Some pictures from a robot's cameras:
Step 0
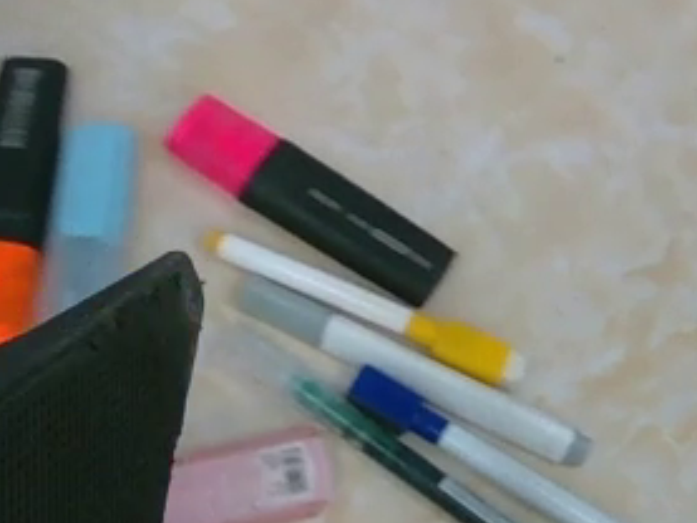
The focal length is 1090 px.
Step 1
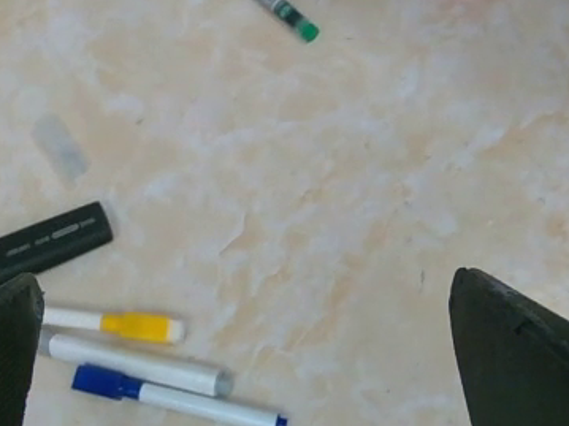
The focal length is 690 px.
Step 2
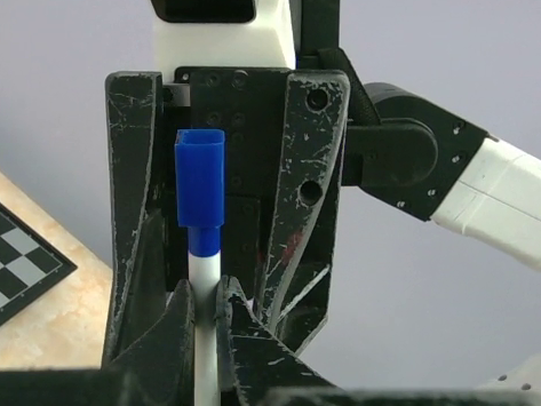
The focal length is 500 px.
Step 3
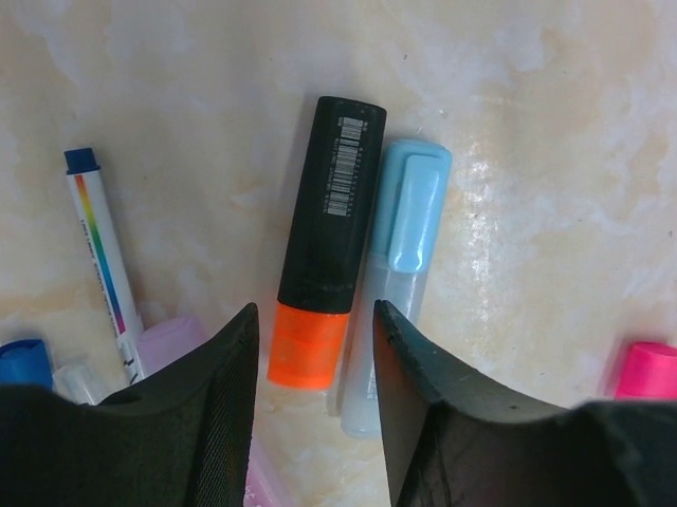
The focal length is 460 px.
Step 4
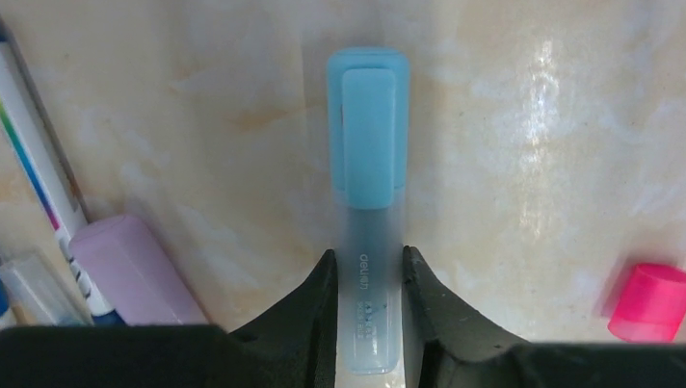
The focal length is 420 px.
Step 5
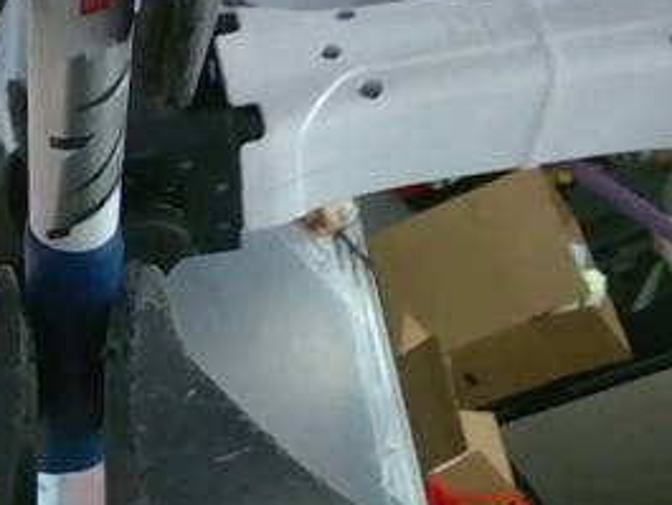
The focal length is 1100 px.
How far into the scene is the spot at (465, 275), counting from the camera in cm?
383.5 centimeters
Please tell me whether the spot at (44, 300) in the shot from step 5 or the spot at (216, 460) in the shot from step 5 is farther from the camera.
the spot at (44, 300) in the shot from step 5
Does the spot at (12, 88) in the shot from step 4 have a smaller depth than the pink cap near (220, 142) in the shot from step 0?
yep
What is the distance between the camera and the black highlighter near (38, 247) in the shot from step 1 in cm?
34.8 centimeters
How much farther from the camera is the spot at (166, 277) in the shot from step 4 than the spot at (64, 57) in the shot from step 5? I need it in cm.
4.9 centimeters
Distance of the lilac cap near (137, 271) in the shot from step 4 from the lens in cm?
14.3 centimeters
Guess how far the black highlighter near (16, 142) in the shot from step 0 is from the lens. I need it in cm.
37.8 centimeters
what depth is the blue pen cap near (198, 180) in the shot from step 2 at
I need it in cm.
12.4 centimeters
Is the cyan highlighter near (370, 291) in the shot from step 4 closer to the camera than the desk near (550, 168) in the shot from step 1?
yep
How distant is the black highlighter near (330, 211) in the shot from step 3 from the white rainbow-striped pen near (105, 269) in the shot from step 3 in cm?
7.9 centimeters
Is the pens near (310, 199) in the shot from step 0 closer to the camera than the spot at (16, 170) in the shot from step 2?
yep
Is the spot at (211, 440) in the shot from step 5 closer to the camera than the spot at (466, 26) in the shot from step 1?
yep
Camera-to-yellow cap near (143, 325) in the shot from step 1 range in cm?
33.2 centimeters
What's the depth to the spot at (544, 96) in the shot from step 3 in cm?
17.1 centimeters
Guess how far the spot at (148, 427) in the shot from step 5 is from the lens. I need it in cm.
9.1 centimeters
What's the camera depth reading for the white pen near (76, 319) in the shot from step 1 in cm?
33.7 centimeters
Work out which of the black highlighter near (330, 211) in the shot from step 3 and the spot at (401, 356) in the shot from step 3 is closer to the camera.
the spot at (401, 356) in the shot from step 3
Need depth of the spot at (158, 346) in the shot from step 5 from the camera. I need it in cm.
11.1 centimeters
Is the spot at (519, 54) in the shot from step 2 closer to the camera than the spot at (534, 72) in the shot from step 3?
nope
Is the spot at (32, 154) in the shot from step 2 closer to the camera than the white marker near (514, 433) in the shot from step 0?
nope
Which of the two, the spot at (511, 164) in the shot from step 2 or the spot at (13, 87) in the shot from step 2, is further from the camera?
the spot at (13, 87) in the shot from step 2
